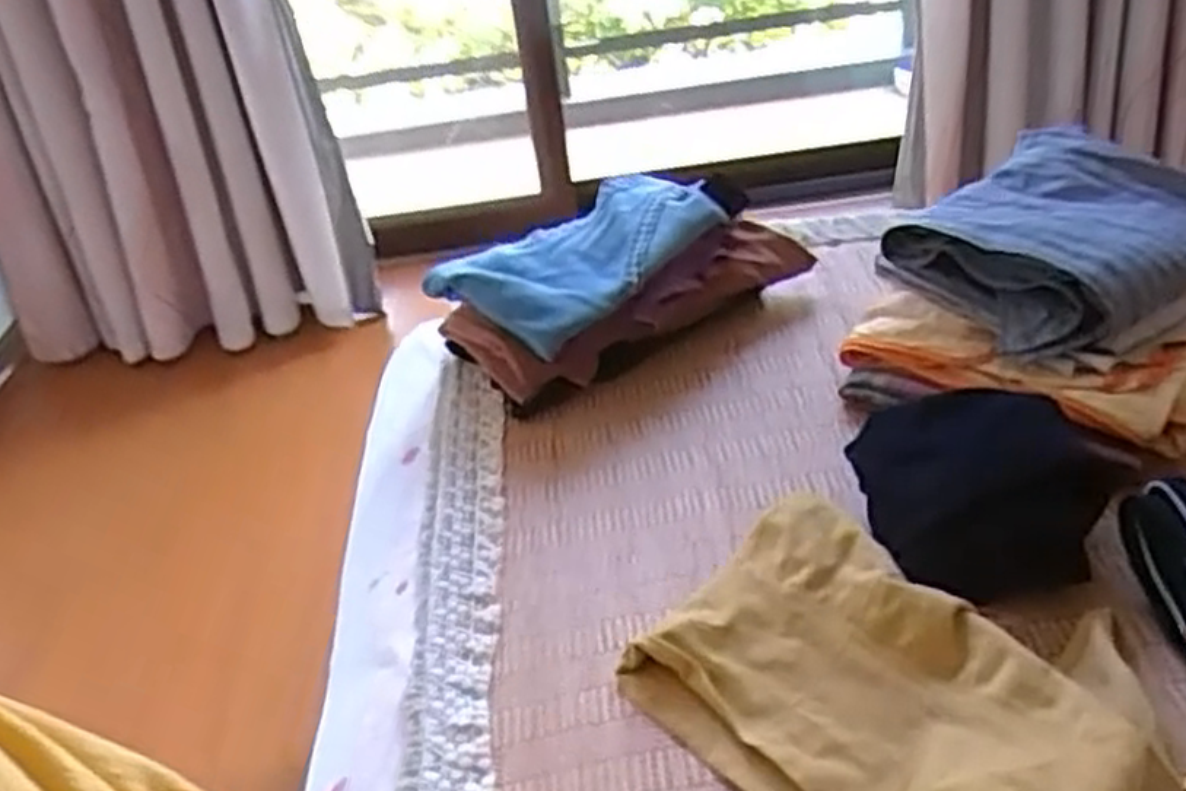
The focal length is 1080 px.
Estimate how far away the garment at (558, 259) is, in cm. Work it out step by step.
Endpoints: (484, 318), (723, 199)
Actual size: about 24.5 cm
Size in the image = sqrt((723 - 484)^2 + (318 - 199)^2) = 267 px
Distance = focal length * actual size / size in the image = 1080 * 24.5 / 267 = 99.1 cm
